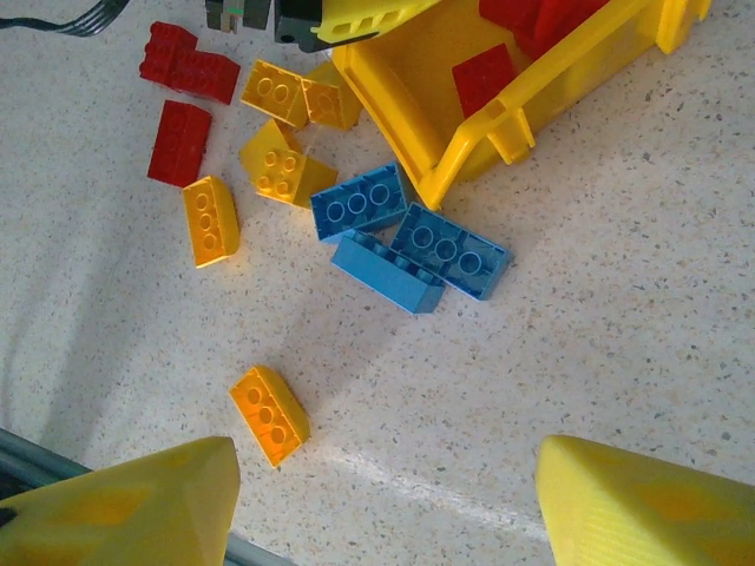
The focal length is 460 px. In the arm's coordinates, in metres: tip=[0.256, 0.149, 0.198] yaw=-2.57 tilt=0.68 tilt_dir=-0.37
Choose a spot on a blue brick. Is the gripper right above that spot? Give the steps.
Blue brick: pixel (389, 274)
Where the gripper would land: (526, 369)
Error right in the image ≈ -0.070 m
Error up in the image ≈ 0.054 m
Image right, in the arm's axes = (cos(yaw), sin(yaw)) = (cos(-2.57), sin(-2.57)) = (-0.841, -0.541)
Image up, in the arm's axes = (-sin(yaw), cos(yaw)) = (0.541, -0.841)
Move = error right * image right + error up * image up = -0.070 * (-0.841, -0.541) + 0.054 * (0.541, -0.841) = (0.088, -0.008) m
Target = tip + move = (0.256, 0.149) + (0.088, -0.008) = (0.344, 0.141) m
Distance to move = sqrt(0.088^2 + (-0.008)^2) = 0.088 m
Lined up (within 0.02 m)? 0.088 >= 0.02, so no
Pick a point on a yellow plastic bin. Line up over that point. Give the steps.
Yellow plastic bin: pixel (426, 58)
Where the gripper would land: (526, 369)
Error right in the image ≈ -0.053 m
Error up in the image ≈ 0.192 m
Image right, in the arm's axes = (cos(yaw), sin(yaw)) = (cos(-2.57), sin(-2.57)) = (-0.841, -0.541)
Image up, in the arm's axes = (-sin(yaw), cos(yaw)) = (0.541, -0.841)
Move = error right * image right + error up * image up = -0.053 * (-0.841, -0.541) + 0.192 * (0.541, -0.841) = (0.148, -0.133) m
Target = tip + move = (0.256, 0.149) + (0.148, -0.133) = (0.404, 0.016) m
Distance to move = sqrt(0.148^2 + (-0.133)^2) = 0.199 m
Already lined up (within 0.02 m)? 0.199 >= 0.02, so no
